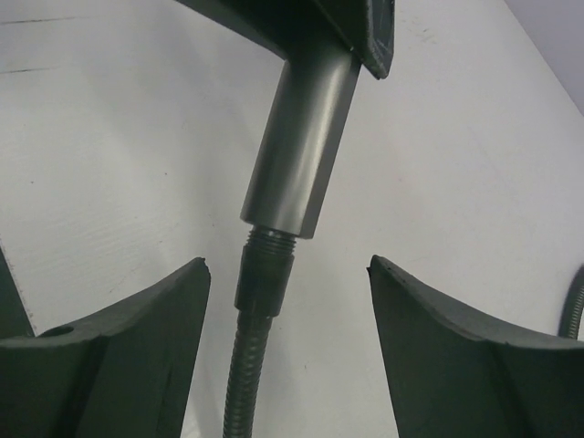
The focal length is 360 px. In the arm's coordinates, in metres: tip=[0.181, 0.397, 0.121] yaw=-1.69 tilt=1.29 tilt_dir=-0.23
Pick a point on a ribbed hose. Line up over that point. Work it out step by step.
Ribbed hose: at (570, 318)
Spot straight below the gripper: (289, 265)
Offset right in the picture ~ 0.357 m
Offset up in the picture ~ 0.006 m, ignoring height (the point only appears below the landing spot because of the viewpoint)
Picture right, in the arm's axes = (cos(yaw), sin(yaw)) = (cos(-1.69), sin(-1.69)) = (-0.119, -0.993)
Picture up, in the arm's axes = (-sin(yaw), cos(yaw)) = (0.993, -0.119)
Move = offset right * picture right + offset up * picture up = 0.357 * (-0.119, -0.993) + 0.006 * (0.993, -0.119) = (-0.037, -0.355) m
New position = tip + move = (0.181, 0.397) + (-0.037, -0.355) = (0.144, 0.042) m
Length of the move = sqrt((-0.037)**2 + (-0.355)**2) = 0.357 m
Lined up before the move (within 0.02 m)? 0.357 >= 0.02, so no
